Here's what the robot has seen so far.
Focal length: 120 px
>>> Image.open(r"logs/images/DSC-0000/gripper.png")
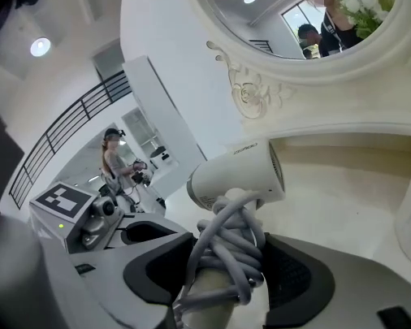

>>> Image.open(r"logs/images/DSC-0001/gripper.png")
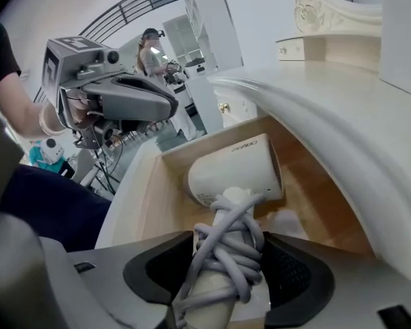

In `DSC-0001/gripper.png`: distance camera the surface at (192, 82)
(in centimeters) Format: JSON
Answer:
{"estimate_cm": 111.5}
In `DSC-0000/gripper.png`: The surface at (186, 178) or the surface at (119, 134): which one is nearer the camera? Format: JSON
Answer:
{"estimate": "surface at (186, 178)"}
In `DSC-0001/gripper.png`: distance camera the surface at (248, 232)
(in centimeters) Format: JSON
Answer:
{"estimate_cm": 7.2}
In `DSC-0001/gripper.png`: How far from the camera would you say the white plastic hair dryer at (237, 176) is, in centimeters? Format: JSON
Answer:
{"estimate_cm": 10.3}
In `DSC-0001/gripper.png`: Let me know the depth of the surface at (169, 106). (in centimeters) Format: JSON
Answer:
{"estimate_cm": 12.1}
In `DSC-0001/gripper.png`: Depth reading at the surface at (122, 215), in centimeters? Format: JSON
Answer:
{"estimate_cm": 11.1}
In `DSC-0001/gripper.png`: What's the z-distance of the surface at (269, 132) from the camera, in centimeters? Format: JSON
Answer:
{"estimate_cm": 17.2}
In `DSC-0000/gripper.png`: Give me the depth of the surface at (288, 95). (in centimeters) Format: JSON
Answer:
{"estimate_cm": 23.0}
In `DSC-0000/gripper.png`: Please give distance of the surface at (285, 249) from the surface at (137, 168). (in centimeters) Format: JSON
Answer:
{"estimate_cm": 176.8}
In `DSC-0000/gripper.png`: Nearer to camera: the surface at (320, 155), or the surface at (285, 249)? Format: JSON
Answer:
{"estimate": "surface at (285, 249)"}
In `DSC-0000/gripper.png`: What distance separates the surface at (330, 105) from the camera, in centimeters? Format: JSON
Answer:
{"estimate_cm": 15.4}
